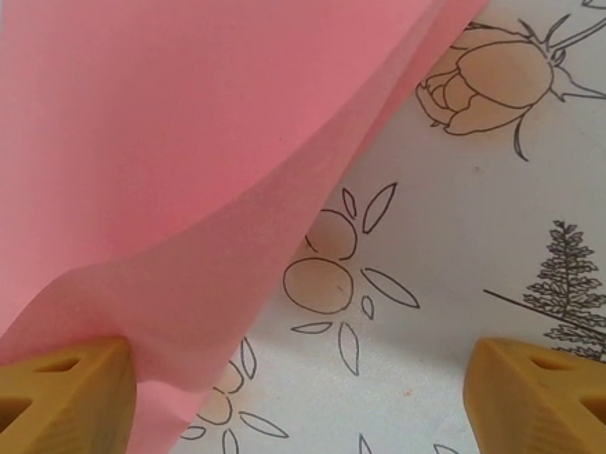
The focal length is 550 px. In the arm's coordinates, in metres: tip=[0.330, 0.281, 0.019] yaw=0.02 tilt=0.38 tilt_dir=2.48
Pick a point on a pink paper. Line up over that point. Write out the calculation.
Pink paper: pixel (198, 71)
Going straight down, the gripper lands at: (316, 344)
Error right in the image ≈ -0.018 m
Error up in the image ≈ 0.050 m
Image right, in the arm's axes = (cos(yaw), sin(yaw)) = (cos(0.02), sin(0.02)) = (1.000, 0.020)
Image up, in the arm's axes = (-sin(yaw), cos(yaw)) = (-0.020, 1.000)
Move = error right × image right + error up × image up = -0.018 × (1.000, 0.020) + 0.050 × (-0.020, 1.000) = (-0.019, 0.050) m
Goal = tip + move = (0.330, 0.281) + (-0.019, 0.050) = (0.311, 0.331) m
Distance to move = √((-0.019)² + 0.050²) = 0.053 m
Lined up before the move (within 0.02 m)? 0.053 ≥ 0.02, so no
